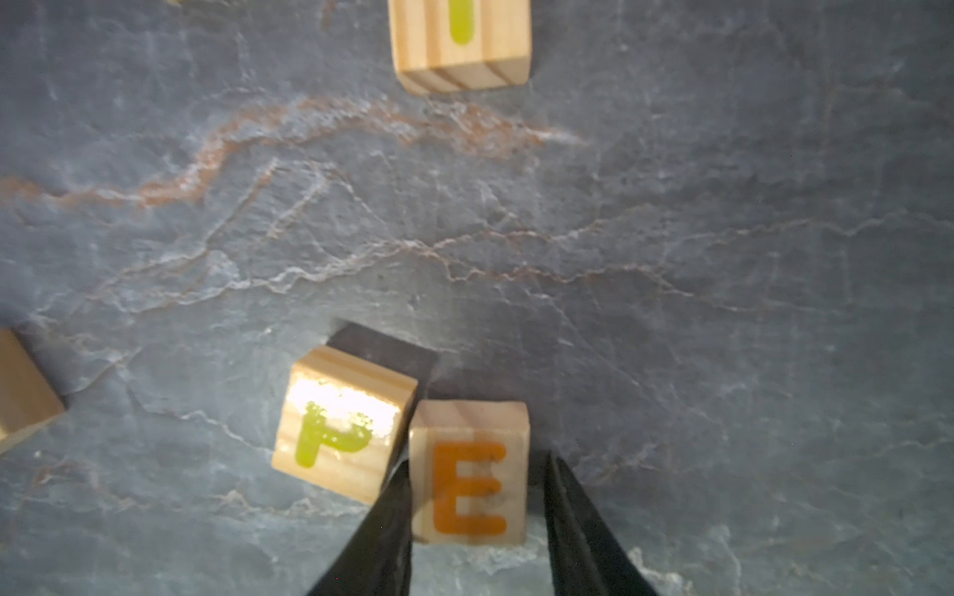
How wide do my fingers need to spread to hold the block near 349,398? Measure in metres.
0.030m.
please estimate depth for the block near 349,398
Measure in metres.
0.083m.
